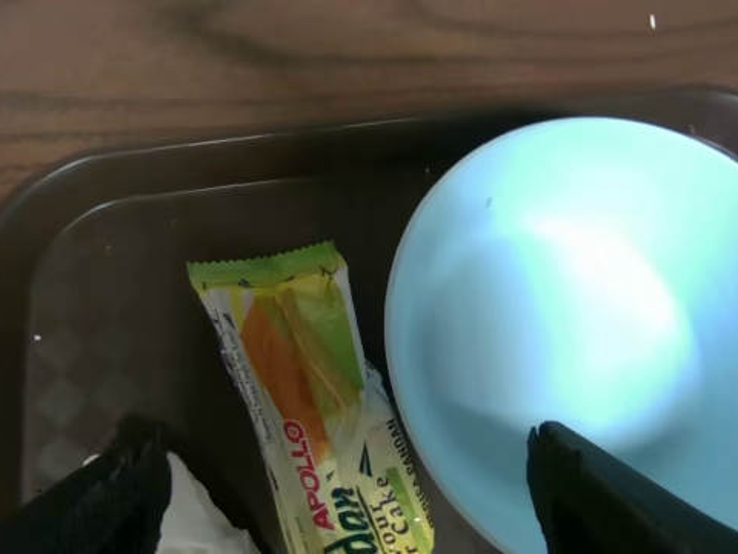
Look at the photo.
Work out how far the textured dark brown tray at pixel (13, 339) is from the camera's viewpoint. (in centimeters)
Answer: 15.7 cm
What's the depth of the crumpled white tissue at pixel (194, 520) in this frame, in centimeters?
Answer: 12.9 cm
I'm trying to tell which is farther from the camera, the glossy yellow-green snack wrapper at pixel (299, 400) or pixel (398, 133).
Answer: Pixel (398, 133)
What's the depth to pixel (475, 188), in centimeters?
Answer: 14.6 cm
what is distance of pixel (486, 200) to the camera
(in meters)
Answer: 0.160 m
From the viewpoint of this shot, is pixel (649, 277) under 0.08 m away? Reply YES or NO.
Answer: NO
